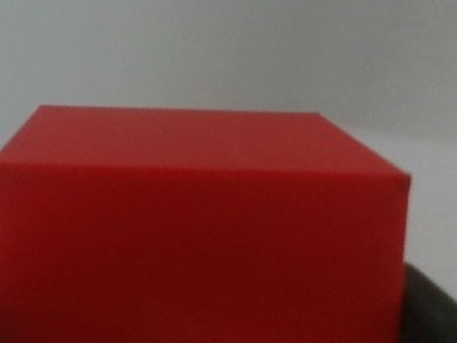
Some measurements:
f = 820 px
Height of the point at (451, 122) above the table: 0.0 centimetres
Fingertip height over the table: 7.5 centimetres
